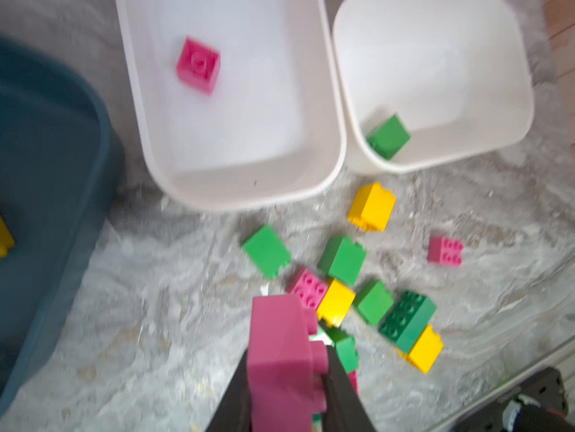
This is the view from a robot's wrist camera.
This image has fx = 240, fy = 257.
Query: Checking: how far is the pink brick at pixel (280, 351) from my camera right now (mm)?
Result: Around 72 mm.
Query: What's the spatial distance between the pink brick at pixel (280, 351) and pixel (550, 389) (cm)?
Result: roughly 52 cm
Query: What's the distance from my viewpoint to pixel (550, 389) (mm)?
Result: 348 mm from the camera.
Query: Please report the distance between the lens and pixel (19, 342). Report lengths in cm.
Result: I'd say 20 cm.
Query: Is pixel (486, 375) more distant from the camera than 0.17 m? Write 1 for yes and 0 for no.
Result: 1
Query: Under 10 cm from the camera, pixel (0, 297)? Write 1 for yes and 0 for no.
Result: 0
